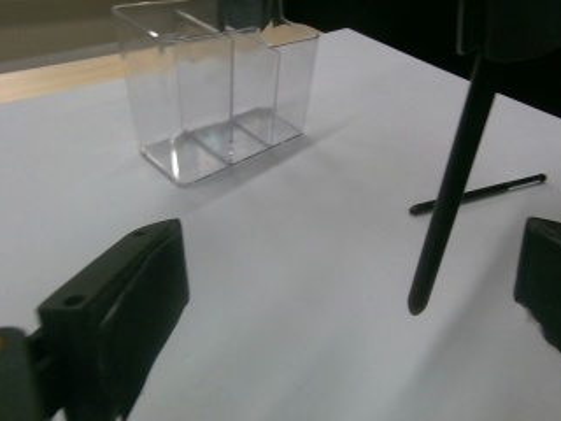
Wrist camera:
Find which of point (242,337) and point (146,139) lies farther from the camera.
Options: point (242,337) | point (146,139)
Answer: point (146,139)
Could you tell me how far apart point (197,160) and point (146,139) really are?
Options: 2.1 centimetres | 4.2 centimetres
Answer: 4.2 centimetres
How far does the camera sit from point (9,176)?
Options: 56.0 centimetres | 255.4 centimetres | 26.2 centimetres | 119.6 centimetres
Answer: 26.2 centimetres
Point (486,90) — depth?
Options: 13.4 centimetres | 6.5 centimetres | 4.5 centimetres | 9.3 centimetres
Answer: 9.3 centimetres
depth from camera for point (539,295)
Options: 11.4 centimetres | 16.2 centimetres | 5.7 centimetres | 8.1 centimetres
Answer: 8.1 centimetres
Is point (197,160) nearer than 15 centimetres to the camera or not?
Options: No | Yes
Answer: No
